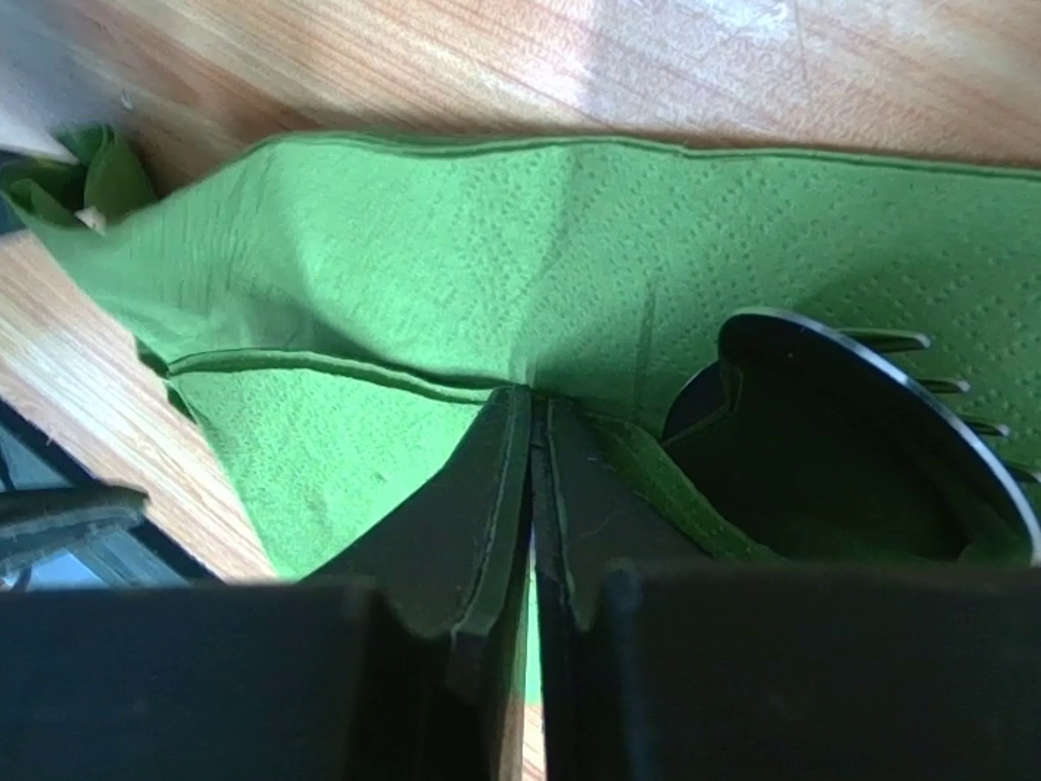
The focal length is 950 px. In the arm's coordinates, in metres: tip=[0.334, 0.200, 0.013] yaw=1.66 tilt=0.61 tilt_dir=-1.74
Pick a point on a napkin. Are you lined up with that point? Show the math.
Napkin: pixel (602, 252)
Where the gripper would land if it went straight down: (544, 400)
Gap right in the image ≈ 0.011 m
Gap up in the image ≈ 0.038 m
Image right, in the arm's axes = (cos(yaw), sin(yaw)) = (cos(1.66), sin(1.66)) = (-0.089, 0.996)
Image up, in the arm's axes = (-sin(yaw), cos(yaw)) = (-0.996, -0.089)
Move = gap right × image right + gap up × image up = 0.011 × (-0.089, 0.996) + 0.038 × (-0.996, -0.089) = (-0.039, 0.008) m
Target = tip + move = (0.334, 0.200) + (-0.039, 0.008) = (0.295, 0.208) m
Length of the move = √((-0.039)² + 0.008²) = 0.040 m
Lined up (within 0.02 m)? 0.040 ≥ 0.02, so no
